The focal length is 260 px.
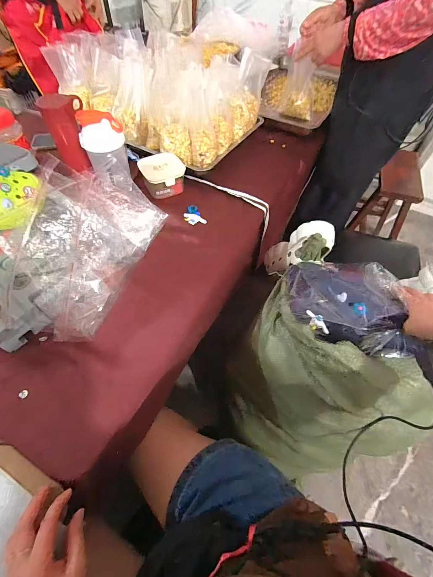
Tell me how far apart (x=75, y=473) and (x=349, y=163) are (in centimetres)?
113.9

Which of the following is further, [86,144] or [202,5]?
[202,5]

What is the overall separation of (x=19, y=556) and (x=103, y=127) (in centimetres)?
73.9

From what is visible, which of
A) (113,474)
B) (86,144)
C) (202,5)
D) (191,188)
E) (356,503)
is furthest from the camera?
(202,5)

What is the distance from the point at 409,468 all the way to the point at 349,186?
111.8 cm

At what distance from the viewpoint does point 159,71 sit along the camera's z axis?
2.925 ft

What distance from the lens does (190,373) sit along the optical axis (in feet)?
3.739

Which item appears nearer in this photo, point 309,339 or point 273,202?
point 309,339

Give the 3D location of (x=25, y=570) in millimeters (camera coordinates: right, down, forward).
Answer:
(-223, 329, 306)

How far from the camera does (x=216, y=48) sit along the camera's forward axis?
1.333m

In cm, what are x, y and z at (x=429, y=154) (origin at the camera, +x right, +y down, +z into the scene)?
(136.5, -86.2, 167.8)

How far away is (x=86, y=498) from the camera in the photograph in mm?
393

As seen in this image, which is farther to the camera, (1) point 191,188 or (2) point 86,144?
(1) point 191,188

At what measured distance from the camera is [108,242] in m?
0.534

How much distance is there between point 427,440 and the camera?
1.064m

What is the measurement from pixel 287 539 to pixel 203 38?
6.047 feet

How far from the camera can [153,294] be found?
0.544m

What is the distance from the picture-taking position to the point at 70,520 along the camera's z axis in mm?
360

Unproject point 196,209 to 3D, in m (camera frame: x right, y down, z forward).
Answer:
(-0.053, -0.210, 0.694)

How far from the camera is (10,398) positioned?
0.448 m

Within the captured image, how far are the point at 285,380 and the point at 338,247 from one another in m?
0.870

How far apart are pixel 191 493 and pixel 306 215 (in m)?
1.053

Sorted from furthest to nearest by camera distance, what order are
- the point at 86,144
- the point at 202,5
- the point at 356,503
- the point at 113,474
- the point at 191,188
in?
the point at 202,5 > the point at 356,503 > the point at 191,188 > the point at 86,144 > the point at 113,474
